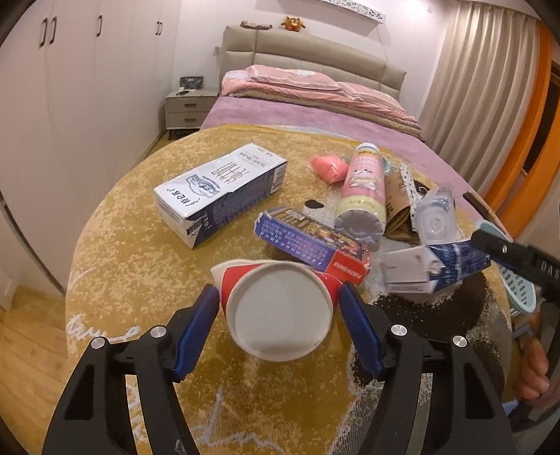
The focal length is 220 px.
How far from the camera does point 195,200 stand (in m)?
0.185

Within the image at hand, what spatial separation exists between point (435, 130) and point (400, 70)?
2.600 feet

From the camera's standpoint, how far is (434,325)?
16.2 centimetres

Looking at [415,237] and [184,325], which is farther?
[415,237]

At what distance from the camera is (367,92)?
1.524 meters

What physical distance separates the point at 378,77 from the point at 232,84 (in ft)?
5.165

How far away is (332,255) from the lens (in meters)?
0.153

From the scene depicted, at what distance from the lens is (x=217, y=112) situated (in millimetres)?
1055

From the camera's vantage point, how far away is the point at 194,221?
0.591 feet

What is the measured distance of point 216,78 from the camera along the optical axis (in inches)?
73.13

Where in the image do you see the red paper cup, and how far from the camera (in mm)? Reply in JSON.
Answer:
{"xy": [280, 309], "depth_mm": 105}

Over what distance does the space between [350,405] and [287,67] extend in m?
2.211

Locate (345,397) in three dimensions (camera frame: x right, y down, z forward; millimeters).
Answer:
(48, 123, 123)

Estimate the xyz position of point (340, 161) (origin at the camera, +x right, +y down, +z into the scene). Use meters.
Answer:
(0.084, -0.093, 0.296)

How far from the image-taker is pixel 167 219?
194 mm

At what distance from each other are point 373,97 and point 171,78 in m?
1.947

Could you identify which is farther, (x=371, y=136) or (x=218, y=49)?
(x=218, y=49)

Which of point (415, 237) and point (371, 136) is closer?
point (415, 237)
